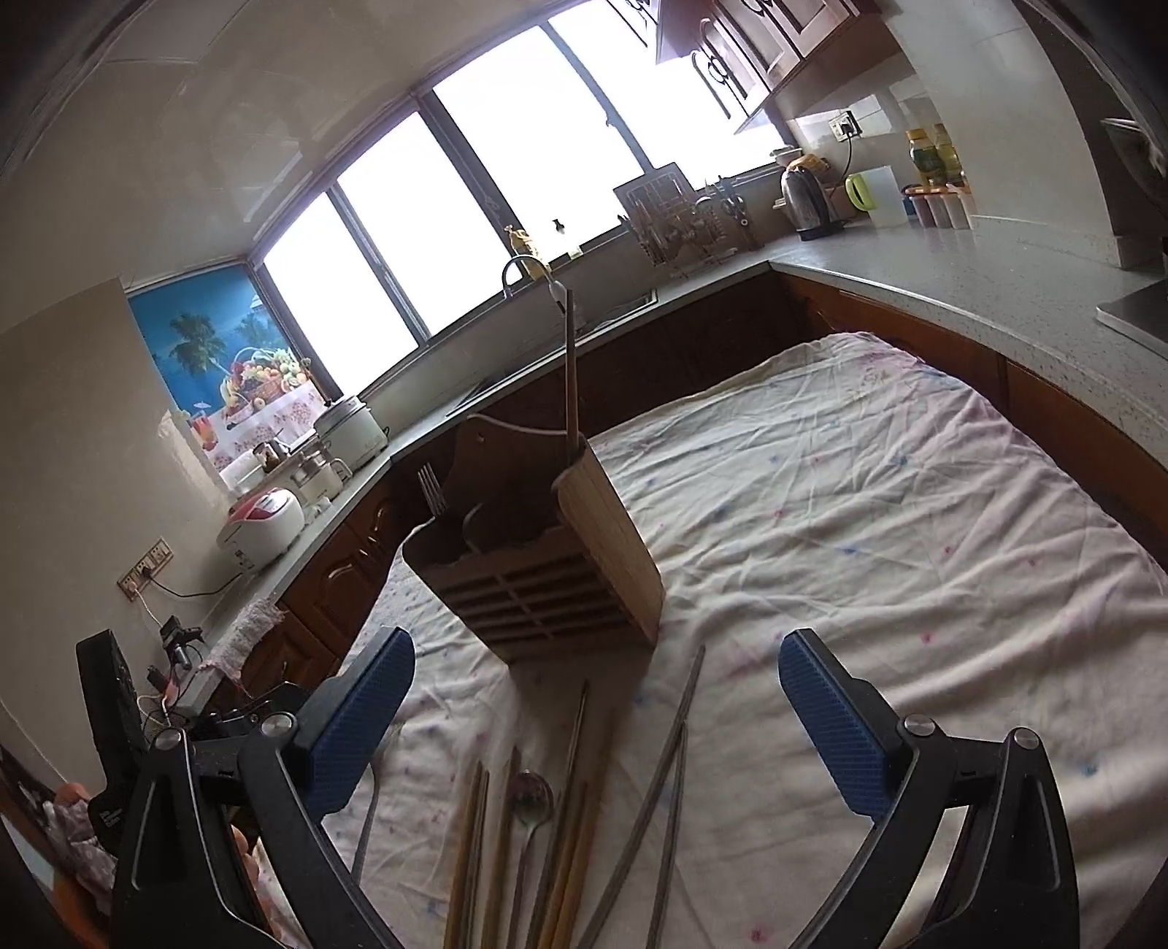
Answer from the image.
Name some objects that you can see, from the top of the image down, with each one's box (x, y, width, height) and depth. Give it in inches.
electric kettle: [781, 166, 62, 75]; 38.7 in
knife rack: [403, 292, 261, 372]; 10.7 in
white rice cooker: [315, 396, 73, 75]; 67.6 in
metal fork: [418, 463, 29, 55]; 13.7 in
white rice cooker: [217, 488, 88, 85]; 45.5 in
metal spoon: [505, 770, 49, 179]; 8.9 in

